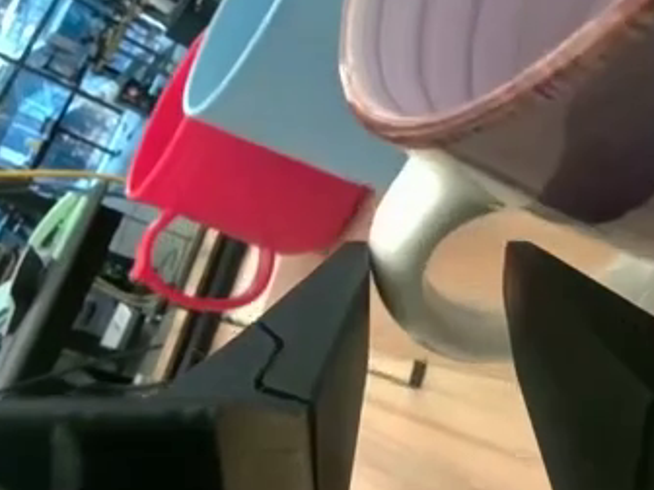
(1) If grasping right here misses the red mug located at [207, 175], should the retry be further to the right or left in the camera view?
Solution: left
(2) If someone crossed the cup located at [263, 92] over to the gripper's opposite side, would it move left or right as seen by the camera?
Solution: right
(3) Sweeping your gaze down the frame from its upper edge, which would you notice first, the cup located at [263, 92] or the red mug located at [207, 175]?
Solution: the cup
